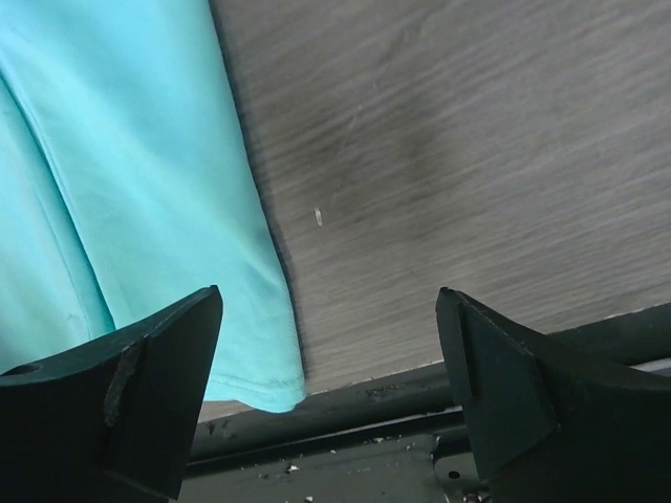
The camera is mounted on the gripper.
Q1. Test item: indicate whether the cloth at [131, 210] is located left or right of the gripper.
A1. left

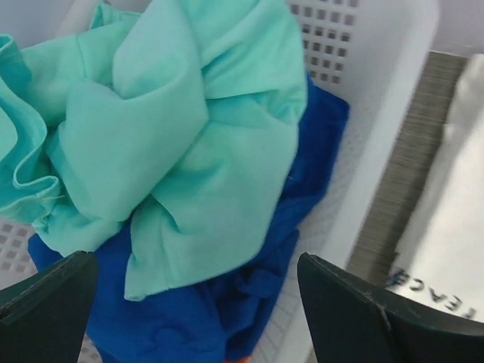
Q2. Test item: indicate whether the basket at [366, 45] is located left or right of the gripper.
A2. right

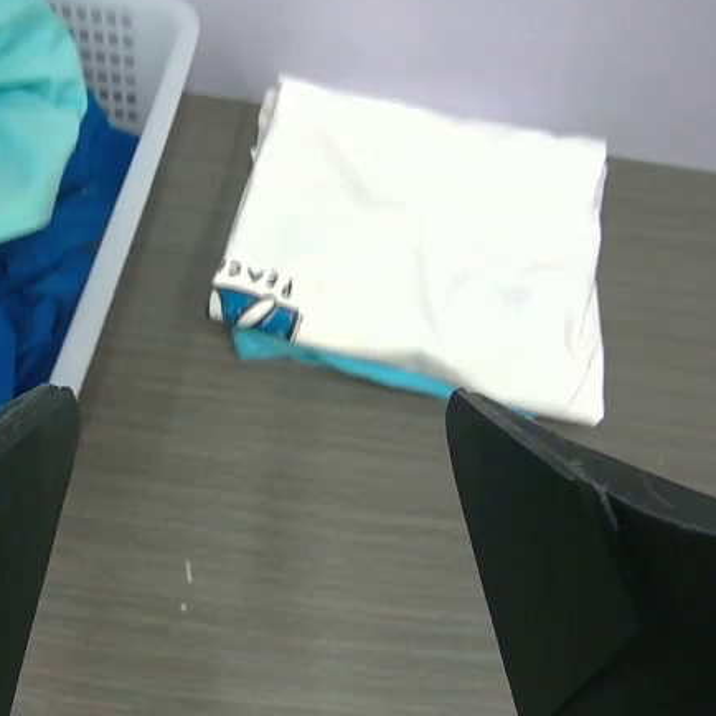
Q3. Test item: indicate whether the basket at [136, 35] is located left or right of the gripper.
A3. left

